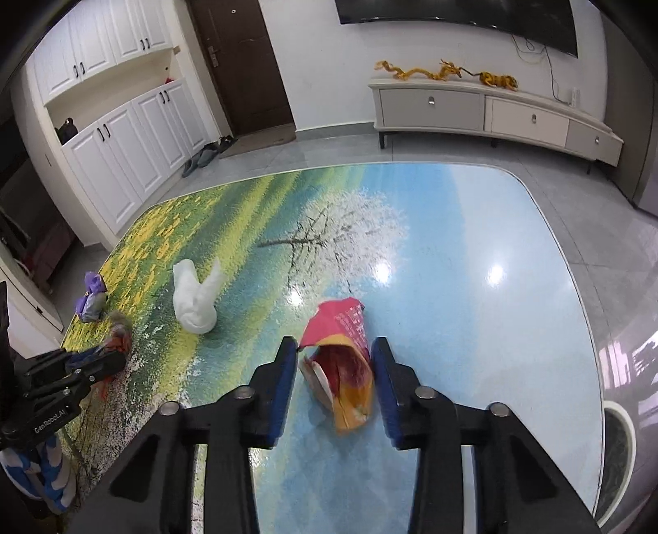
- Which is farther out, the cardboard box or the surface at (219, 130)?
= no cardboard box in this image
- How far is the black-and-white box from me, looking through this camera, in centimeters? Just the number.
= black-and-white box not found
- Can you measure the surface at (300, 427) to the surface at (453, 299), in centimeters? Just the number.
= 11.3
- Does this frame include the red-and-yellow snack bag?
= yes
- Which object has the greater depth, the surface at (222, 300) or the surface at (275, 109)?
= surface at (275, 109)
